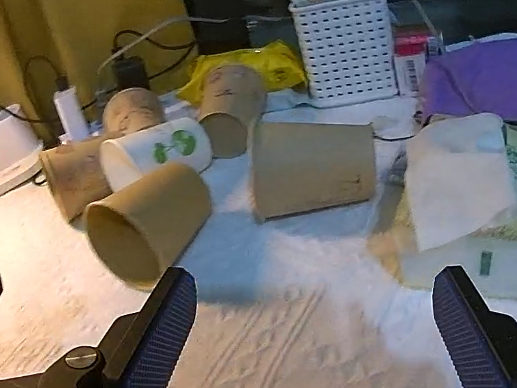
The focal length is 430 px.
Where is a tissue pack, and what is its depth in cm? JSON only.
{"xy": [481, 219], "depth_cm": 19.0}
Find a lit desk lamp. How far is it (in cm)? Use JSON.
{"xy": [5, 153], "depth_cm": 45.4}
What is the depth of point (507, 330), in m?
0.086
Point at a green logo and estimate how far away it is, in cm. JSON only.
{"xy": [158, 149], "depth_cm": 33.8}
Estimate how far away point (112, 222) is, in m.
0.284
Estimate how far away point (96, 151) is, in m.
0.361
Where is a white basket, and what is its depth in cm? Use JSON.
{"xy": [342, 45], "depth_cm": 43.4}
